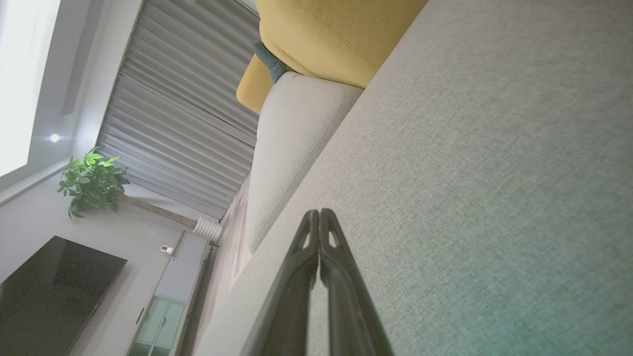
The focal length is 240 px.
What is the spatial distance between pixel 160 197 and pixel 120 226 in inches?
38.53

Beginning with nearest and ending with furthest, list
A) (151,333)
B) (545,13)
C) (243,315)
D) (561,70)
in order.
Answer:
1. (561,70)
2. (545,13)
3. (243,315)
4. (151,333)

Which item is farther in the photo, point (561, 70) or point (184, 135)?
point (184, 135)

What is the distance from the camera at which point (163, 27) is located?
2.909 metres

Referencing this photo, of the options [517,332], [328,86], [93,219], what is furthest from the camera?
[93,219]

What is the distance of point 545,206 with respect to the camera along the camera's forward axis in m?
0.114

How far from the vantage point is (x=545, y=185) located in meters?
0.117

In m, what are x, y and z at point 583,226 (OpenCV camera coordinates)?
(0.116, 0.013, 0.101)

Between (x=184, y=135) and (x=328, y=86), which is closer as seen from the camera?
(x=328, y=86)

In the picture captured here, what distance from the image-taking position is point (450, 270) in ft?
0.455

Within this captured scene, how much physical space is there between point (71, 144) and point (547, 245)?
4.916m

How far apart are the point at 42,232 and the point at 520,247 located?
147.12 inches

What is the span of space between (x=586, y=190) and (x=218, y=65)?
382.7cm

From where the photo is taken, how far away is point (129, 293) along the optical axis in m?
2.442

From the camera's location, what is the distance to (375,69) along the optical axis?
19.71 inches

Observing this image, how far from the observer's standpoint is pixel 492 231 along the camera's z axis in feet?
0.423

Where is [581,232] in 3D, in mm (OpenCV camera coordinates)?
(115, 15, 100)

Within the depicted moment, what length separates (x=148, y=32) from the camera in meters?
2.898

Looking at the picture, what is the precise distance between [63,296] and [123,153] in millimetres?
2242

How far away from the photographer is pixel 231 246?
2.576m

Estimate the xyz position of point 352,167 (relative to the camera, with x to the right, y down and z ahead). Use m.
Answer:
(0.039, -0.033, 0.272)

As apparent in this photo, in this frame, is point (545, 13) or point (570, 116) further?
point (545, 13)

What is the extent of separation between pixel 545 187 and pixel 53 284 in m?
3.210
